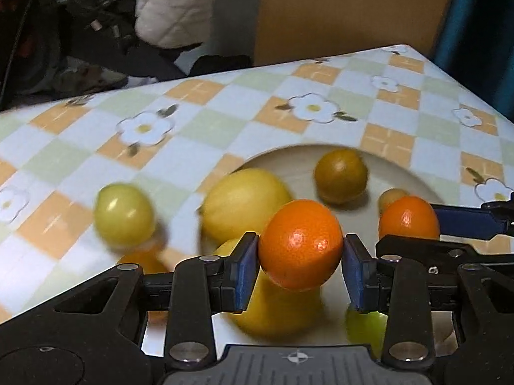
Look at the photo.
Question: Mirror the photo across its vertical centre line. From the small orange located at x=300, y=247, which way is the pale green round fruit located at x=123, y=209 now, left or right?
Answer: right

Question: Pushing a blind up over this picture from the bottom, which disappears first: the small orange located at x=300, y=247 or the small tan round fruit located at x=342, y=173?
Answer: the small orange

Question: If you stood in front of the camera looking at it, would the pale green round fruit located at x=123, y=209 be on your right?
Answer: yes

